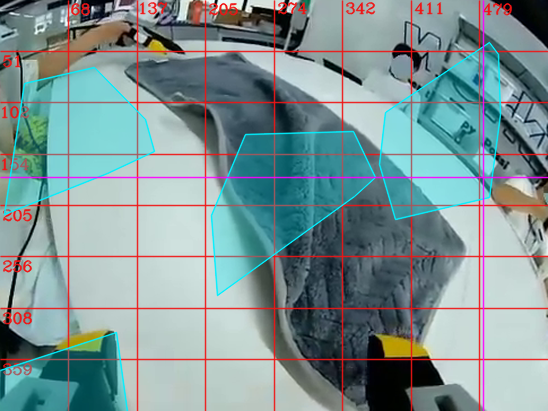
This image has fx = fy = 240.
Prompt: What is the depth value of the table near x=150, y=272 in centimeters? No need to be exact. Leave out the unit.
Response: 14

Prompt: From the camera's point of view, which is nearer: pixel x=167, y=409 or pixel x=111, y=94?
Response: pixel x=167, y=409

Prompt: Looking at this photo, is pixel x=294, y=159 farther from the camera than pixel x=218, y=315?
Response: Yes.

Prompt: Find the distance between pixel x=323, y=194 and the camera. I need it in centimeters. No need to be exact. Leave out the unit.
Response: 23

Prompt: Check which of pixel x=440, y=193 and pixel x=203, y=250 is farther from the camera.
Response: pixel x=440, y=193

